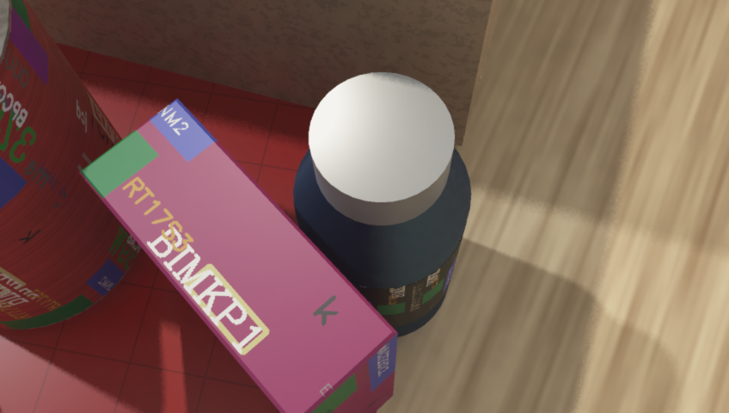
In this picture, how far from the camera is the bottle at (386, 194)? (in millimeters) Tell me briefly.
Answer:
Estimated at 151 millimeters.
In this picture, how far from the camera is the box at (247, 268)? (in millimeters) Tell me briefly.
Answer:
Estimated at 157 millimeters.
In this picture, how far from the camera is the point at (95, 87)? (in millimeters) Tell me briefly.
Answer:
Estimated at 274 millimeters.
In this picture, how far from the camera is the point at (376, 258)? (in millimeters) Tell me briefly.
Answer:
Estimated at 171 millimeters.
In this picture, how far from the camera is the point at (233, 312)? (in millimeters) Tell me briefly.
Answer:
Estimated at 153 millimeters.
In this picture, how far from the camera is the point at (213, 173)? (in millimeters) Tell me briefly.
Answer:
Estimated at 165 millimeters.
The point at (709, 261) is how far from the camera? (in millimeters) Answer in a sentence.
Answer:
I'd estimate 244 millimeters.
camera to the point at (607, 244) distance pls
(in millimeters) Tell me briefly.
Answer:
Approximately 247 millimeters.
